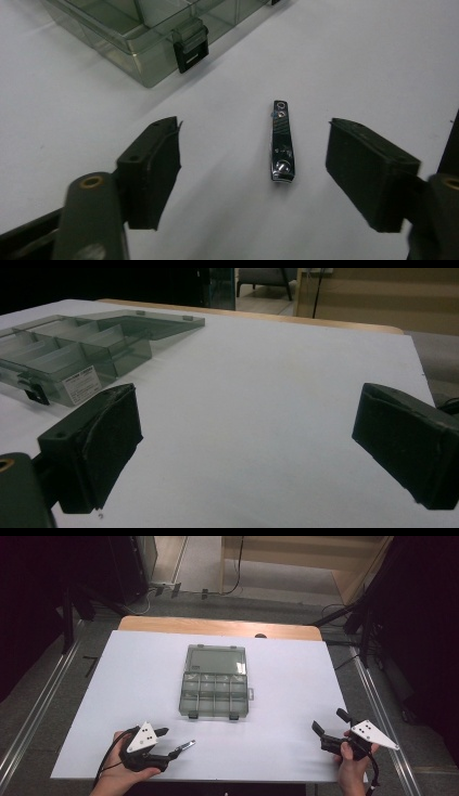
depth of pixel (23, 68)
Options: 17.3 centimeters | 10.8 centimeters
17.3 centimeters
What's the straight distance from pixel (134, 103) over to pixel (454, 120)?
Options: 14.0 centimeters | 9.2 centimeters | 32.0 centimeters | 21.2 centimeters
21.2 centimeters
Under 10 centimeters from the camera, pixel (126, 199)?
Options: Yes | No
Yes
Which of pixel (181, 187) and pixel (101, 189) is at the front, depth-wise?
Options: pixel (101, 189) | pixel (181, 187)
pixel (101, 189)
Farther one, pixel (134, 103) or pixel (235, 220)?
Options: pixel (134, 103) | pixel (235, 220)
pixel (134, 103)
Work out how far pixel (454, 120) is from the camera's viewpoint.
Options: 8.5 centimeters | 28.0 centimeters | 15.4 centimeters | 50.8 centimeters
15.4 centimeters
